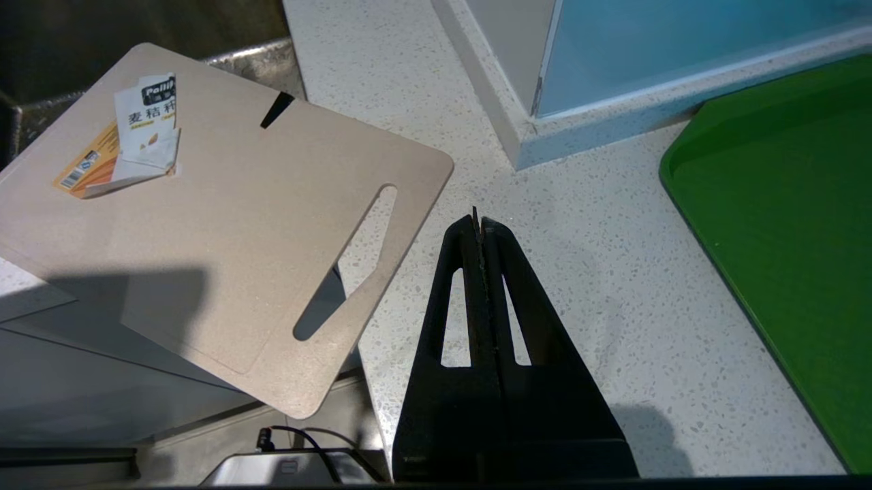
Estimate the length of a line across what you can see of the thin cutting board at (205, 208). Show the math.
Real size ≈ 24.9 cm
Opposite edges: (138, 331), (272, 89)
Apparent size = √((272 − 138)² + (331 − 89)²) = 277 px
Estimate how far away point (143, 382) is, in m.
0.662
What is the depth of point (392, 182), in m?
0.380
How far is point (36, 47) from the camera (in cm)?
64.8
